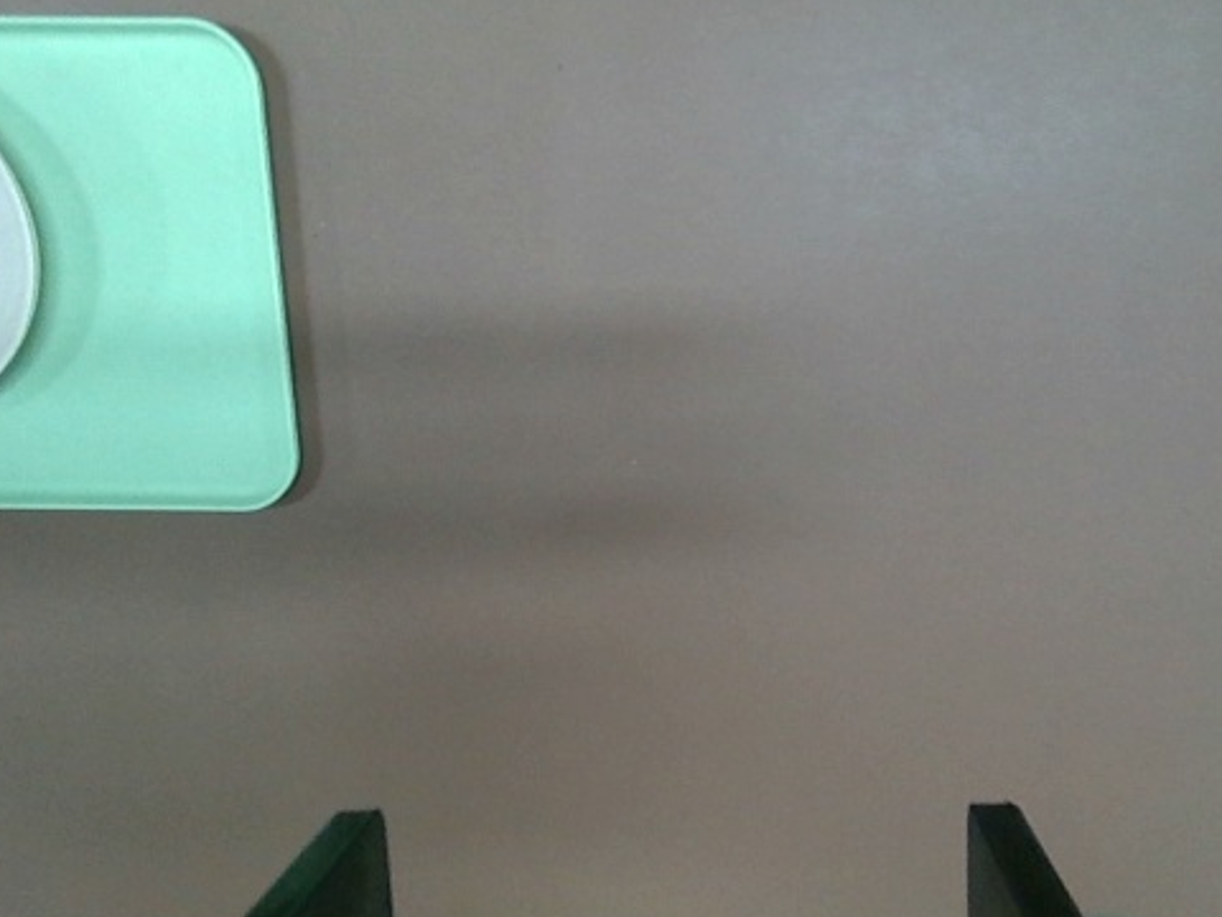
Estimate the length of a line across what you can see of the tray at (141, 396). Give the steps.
Actual span ≈ 27.1 cm
Edges: (110, 19), (110, 508)
Span in the image = 508 - 19 = 489 px
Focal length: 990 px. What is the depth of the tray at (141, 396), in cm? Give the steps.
Depth = focal length * actual span / span in the image = 990 * 27.1 / 489 = 54.9 cm
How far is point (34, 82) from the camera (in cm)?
52.0
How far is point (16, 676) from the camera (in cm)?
61.2
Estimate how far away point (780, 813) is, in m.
0.622
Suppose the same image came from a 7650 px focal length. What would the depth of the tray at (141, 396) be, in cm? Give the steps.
Depth = focal length * actual span / span in the image = 7650 * 27.1 / 489 = 424.0 cm
